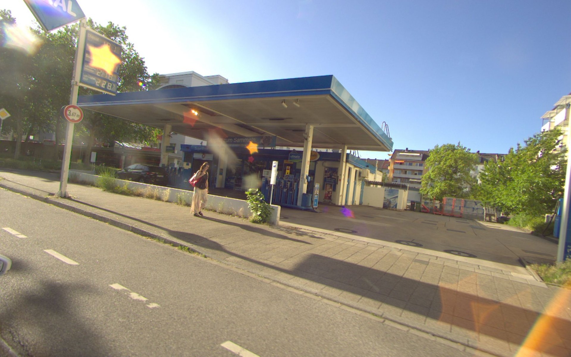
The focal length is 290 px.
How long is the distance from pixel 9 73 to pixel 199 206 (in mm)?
34095

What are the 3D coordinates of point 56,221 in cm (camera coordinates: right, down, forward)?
(-558, 82, 710)

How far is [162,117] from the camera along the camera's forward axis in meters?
19.9

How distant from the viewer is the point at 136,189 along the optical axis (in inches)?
536

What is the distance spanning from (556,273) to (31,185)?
1848 cm

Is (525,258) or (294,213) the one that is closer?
(525,258)

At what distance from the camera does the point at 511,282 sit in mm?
5914

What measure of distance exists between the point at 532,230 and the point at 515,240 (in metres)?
7.09

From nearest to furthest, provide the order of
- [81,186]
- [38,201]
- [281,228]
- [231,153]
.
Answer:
[281,228], [38,201], [81,186], [231,153]

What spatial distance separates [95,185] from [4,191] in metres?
4.36

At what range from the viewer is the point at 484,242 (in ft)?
36.4

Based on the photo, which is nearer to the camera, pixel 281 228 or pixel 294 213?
pixel 281 228

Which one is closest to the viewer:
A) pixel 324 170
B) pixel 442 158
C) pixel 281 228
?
pixel 281 228

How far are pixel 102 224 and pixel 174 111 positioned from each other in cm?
1122

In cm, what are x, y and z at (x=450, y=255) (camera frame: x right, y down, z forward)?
(437, 177, 784)

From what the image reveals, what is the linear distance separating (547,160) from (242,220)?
2343 centimetres

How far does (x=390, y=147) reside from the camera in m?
21.4

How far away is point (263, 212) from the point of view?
968cm

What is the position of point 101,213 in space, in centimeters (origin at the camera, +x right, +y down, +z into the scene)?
(-522, 74, 826)

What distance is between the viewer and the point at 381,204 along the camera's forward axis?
86.9 feet

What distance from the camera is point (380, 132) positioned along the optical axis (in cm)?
1810

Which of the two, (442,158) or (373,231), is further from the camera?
(442,158)

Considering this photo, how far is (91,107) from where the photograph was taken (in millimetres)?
18859
